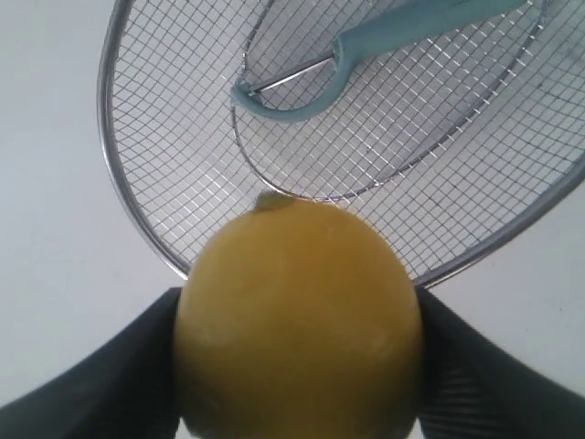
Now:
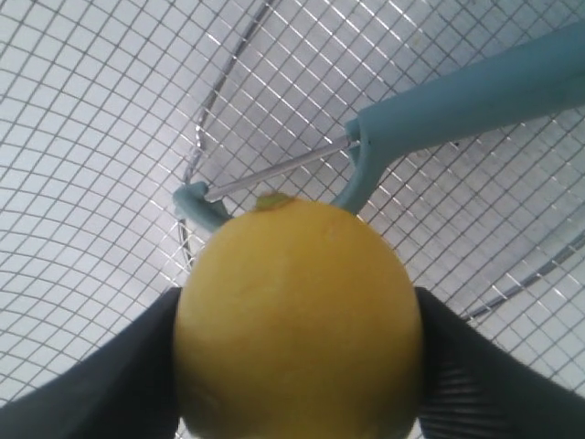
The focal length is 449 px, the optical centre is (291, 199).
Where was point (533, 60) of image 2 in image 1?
out of view
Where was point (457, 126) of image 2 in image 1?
[393, 39]
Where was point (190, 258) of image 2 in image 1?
[236, 135]
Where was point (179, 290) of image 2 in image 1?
on the gripper
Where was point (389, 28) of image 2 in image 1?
out of view
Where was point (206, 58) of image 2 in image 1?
[250, 10]
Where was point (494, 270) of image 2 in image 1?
[423, 137]
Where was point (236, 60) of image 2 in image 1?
[267, 11]
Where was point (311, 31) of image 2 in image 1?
out of view
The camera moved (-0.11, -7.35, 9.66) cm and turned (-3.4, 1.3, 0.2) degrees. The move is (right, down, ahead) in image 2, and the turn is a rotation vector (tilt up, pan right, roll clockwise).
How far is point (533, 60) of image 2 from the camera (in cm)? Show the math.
In image 1: out of view, so can't triangulate
Estimated depth: about 12.0 cm
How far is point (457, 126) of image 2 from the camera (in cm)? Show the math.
In image 1: (393, 39)
Lens distortion: small
Without the rotation = (393, 39) rotated by (3.4, -1.3, -0.2) degrees = (384, 9)
Shift in y = 9 - 126 = -117 px
Pixels from centre = 9 - 199 = -190 px
Depth = (focal length * move down - pixels from centre * move ahead) / shift = (449 * (-7.35) - (-190) * 9.66) / (-117) = (-3300.15 - (-1835.4)) / (-117) = -1464.75 / (-117) = 12.5 cm
